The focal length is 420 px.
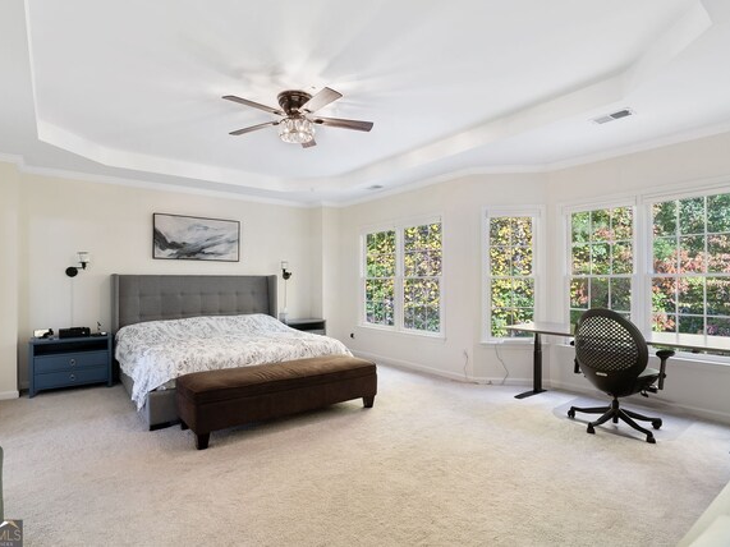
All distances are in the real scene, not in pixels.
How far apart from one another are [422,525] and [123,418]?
2.95 m

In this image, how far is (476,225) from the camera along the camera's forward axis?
5.24m

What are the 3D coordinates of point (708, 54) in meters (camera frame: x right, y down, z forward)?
(2.08, -1.33, 2.64)

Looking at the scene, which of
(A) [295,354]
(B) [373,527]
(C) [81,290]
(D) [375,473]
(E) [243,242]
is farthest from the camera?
(E) [243,242]

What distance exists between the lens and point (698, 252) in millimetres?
4053

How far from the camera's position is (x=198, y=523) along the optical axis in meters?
2.21

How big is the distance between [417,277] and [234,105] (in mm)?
3391

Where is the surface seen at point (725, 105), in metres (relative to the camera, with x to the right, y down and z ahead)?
(2.83, -1.32, 3.43)

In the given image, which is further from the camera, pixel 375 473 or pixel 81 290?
pixel 81 290

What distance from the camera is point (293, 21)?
2515 mm

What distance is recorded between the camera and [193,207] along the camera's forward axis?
594cm

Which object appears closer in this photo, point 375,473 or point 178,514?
point 178,514

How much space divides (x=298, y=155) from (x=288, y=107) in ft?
5.88

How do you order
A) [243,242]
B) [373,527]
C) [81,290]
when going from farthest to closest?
[243,242] > [81,290] > [373,527]

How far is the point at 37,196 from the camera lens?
4.83 m

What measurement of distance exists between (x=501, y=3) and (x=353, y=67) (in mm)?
1077

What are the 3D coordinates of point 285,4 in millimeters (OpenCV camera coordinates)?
(-448, -1514, 2366)

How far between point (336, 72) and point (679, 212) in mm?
3498

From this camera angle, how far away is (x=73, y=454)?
119 inches

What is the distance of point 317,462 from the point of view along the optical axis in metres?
2.96

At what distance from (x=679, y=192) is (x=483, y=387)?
277 cm

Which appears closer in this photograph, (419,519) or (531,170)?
(419,519)

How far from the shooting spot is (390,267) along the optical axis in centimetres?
645
